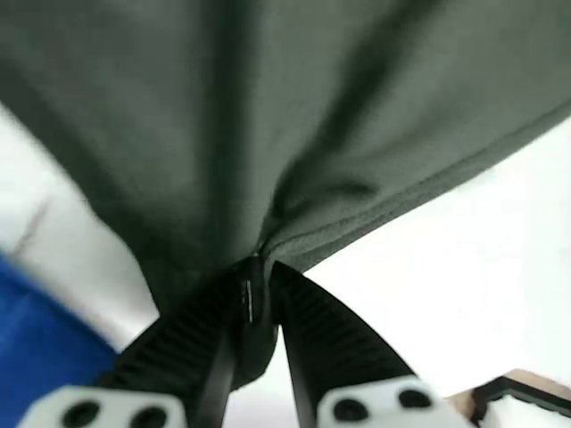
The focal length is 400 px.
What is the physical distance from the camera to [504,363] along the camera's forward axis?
6.77 inches

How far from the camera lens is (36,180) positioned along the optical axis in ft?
0.375

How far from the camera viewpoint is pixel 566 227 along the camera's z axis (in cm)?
13.6

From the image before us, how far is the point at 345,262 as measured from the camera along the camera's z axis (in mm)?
138

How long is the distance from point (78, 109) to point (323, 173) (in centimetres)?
6.7

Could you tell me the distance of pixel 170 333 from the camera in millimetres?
96

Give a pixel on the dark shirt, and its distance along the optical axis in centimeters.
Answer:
[293,115], 10.8 centimeters

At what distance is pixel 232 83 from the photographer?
0.331 feet

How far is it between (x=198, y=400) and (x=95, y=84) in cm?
7.6

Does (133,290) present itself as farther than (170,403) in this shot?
Yes

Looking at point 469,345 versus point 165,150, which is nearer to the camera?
point 165,150

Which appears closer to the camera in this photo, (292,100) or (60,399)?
(60,399)

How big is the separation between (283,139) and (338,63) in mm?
24

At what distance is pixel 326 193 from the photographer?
0.119 meters

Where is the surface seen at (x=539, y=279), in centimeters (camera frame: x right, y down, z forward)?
(9.5, 2.6, 14.8)

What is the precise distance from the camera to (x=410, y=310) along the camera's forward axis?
152 millimetres

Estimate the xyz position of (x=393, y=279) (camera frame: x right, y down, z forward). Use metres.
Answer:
(0.041, 0.025, 0.143)
